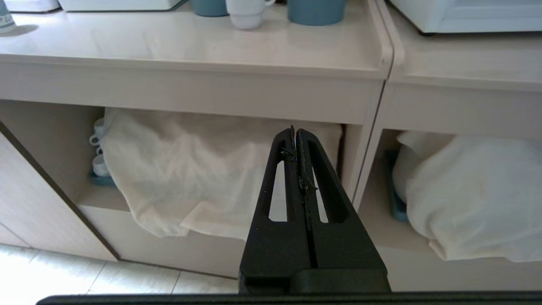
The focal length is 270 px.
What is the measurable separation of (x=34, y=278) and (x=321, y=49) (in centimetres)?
140.2

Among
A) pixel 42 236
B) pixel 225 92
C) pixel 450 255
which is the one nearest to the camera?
pixel 225 92

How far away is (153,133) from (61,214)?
435 mm

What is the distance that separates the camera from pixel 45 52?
483 mm

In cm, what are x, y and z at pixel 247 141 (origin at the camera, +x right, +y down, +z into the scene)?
(-6.3, -2.9, 71.1)

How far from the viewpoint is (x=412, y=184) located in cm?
67.7

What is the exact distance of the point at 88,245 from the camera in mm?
1027

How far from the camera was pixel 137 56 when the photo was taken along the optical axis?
45.6cm

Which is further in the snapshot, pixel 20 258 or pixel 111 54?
pixel 20 258

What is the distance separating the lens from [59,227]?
954mm

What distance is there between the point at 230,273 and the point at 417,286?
62.4 centimetres

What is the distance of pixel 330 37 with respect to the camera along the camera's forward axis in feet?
1.596

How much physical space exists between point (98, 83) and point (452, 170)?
75.2 centimetres

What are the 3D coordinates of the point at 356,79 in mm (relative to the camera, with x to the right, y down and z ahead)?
(126, -109, 413)

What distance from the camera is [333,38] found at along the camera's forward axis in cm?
48.2

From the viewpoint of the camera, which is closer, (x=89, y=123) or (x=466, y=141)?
(x=466, y=141)

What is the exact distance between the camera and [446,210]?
0.687 m
